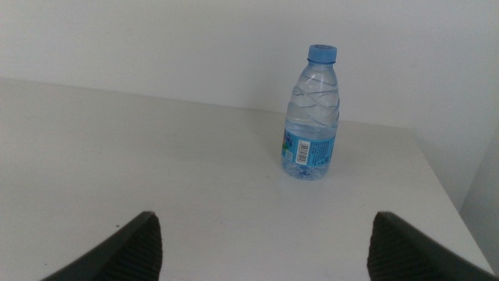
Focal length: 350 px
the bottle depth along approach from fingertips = 304 mm.
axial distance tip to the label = 310 mm.
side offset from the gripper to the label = 67 mm right.
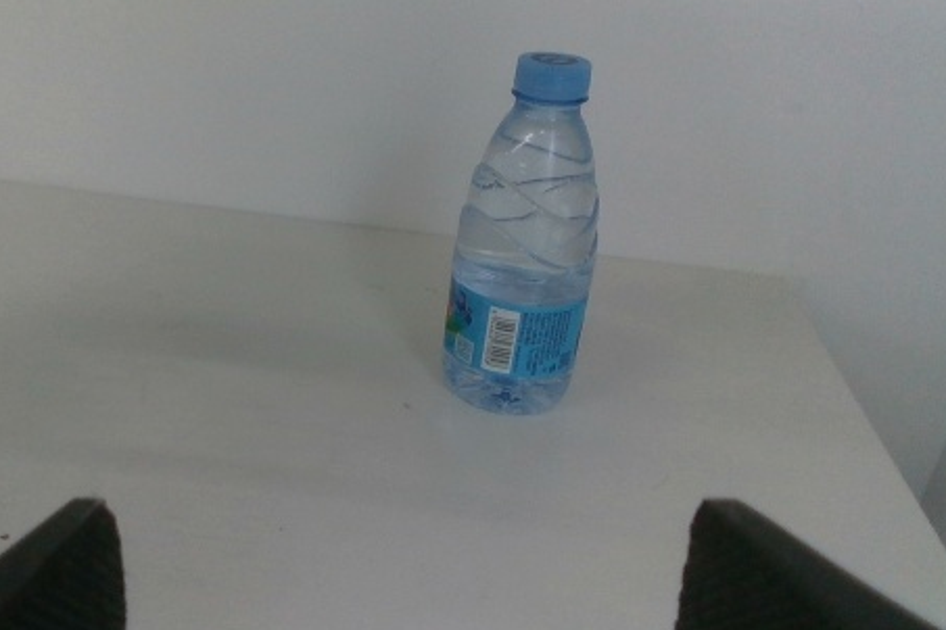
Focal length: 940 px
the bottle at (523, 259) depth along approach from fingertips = 306 mm.
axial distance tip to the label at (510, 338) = 310 mm.
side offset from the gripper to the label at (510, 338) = 65 mm right.
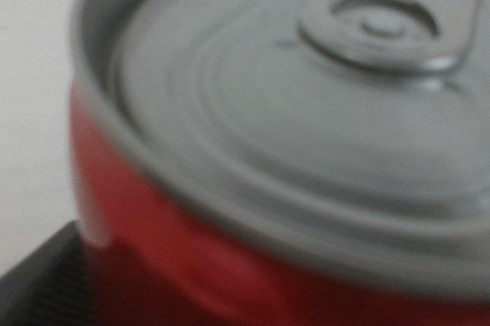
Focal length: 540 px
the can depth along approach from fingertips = 91 mm.
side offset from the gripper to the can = 35 mm right.
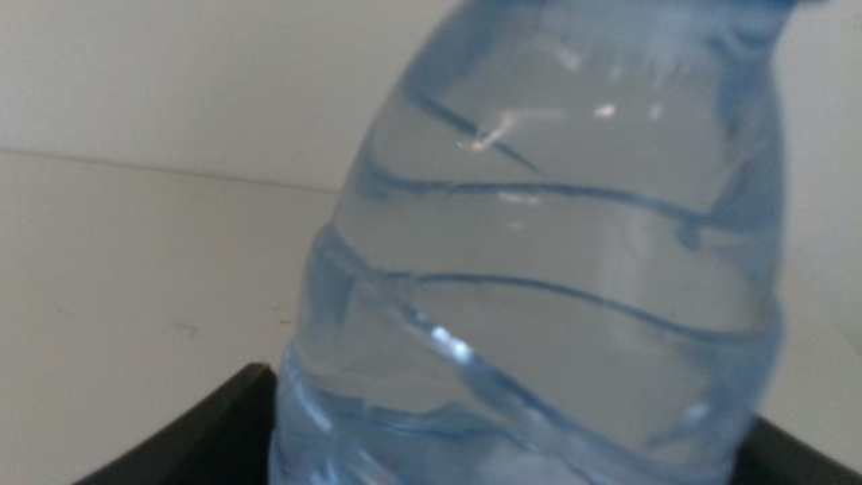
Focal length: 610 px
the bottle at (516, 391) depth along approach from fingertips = 77 mm.
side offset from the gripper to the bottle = 23 mm right.
